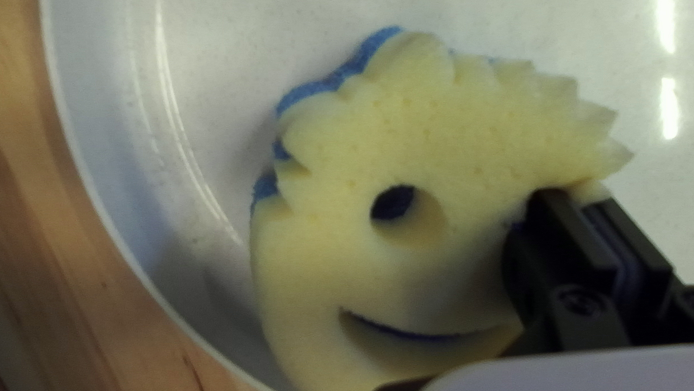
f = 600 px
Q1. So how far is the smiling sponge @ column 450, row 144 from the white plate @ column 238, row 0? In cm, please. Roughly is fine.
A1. 7 centimeters

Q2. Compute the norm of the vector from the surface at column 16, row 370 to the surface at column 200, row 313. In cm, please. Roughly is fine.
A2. 7 centimeters

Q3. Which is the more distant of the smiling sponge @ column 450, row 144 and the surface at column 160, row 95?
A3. the surface at column 160, row 95

